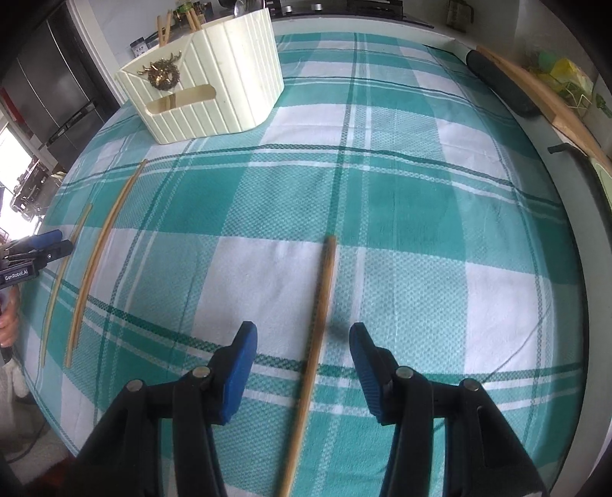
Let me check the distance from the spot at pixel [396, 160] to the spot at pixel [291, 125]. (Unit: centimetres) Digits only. 11.0
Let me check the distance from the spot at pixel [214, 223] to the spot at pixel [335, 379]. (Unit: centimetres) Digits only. 13.9
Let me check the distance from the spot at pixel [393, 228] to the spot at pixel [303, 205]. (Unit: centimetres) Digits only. 6.6
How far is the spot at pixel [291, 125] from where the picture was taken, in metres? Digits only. 0.208
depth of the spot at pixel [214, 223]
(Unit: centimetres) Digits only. 17.1
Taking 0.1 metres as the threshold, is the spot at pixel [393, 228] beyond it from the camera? yes
